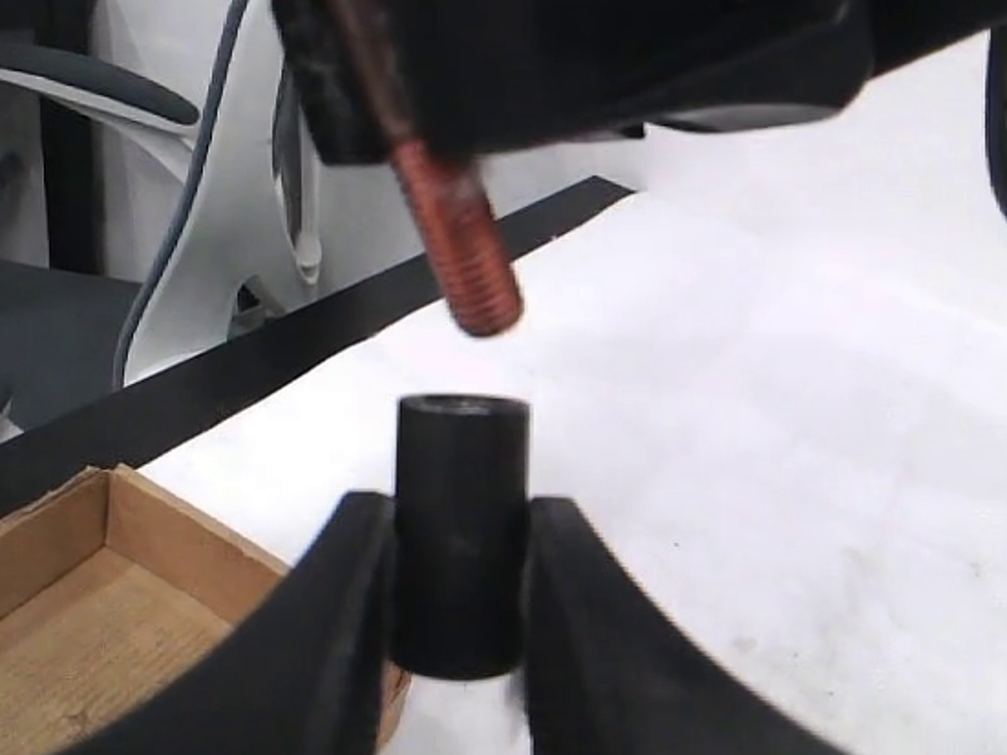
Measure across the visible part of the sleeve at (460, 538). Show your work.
Actual span ≈ 3.4 cm
Edge pixels: (458, 679), (464, 396)
Span in the image = √((464 - 458)² + (679 - 396)²) = 283 px
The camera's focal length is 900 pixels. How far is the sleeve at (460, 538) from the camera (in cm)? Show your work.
Depth = focal length · actual span / span in the image = 900 · 3.4 / 283 = 10.8 cm
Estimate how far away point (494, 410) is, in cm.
11.3
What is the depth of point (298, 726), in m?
0.067
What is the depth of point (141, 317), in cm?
64.3
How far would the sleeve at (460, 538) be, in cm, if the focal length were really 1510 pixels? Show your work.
Depth = focal length · actual span / span in the image = 1510 · 3.4 / 283 = 18.1 cm
